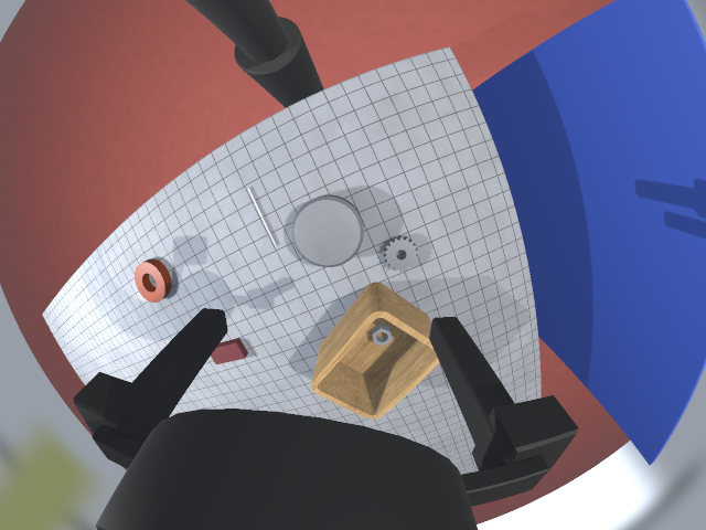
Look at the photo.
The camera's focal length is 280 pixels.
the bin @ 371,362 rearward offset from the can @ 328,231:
9.1cm
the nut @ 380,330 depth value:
37.8cm
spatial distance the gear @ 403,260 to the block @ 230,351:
29.7cm
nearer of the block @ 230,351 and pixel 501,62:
The block @ 230,351
